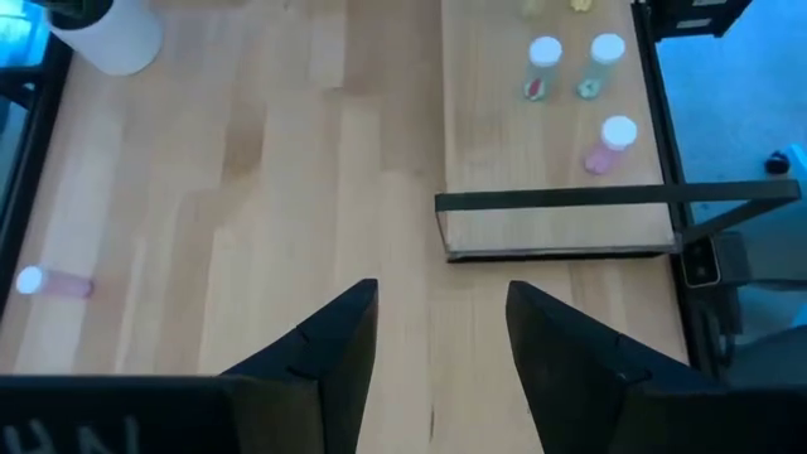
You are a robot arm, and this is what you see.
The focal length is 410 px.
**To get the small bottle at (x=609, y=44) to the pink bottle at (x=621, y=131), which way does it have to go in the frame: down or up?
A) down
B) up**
A

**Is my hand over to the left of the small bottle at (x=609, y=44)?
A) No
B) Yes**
B

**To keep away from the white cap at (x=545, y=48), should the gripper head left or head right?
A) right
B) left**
B

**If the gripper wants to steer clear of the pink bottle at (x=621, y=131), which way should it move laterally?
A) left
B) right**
A

